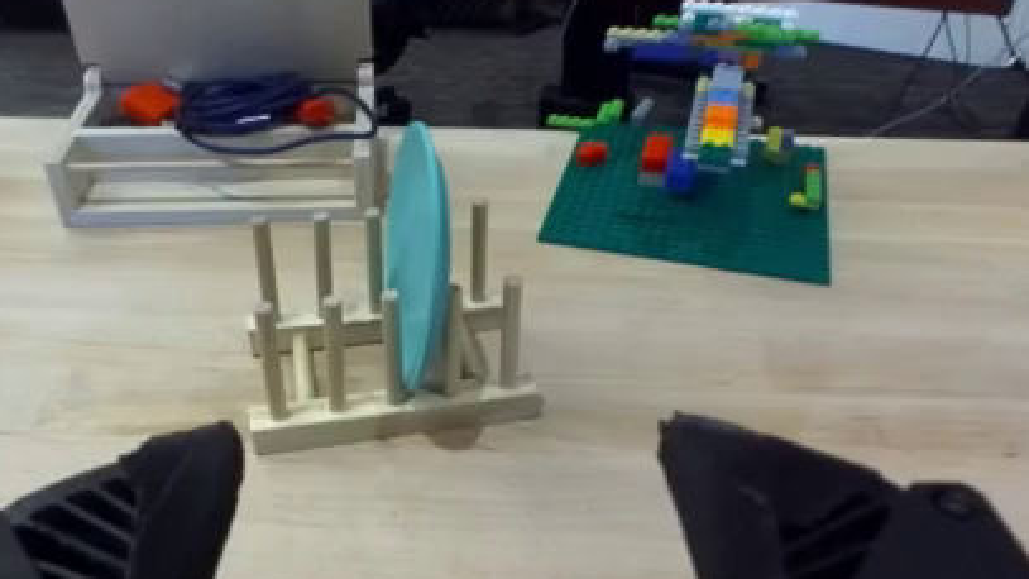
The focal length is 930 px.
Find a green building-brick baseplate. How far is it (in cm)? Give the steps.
Position in the image: (729, 228)
Endpoints: (563, 176), (828, 217)
Apparent span = sqrt((828 - 563)^2 + (217 - 176)^2) = 268 px
Real span ≈ 15.9 cm
Depth = focal length * real span / apparent span = 930 * 15.9 / 268 = 55.2 cm
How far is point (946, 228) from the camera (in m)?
0.54
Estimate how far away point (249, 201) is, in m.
0.55
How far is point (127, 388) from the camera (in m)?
0.43
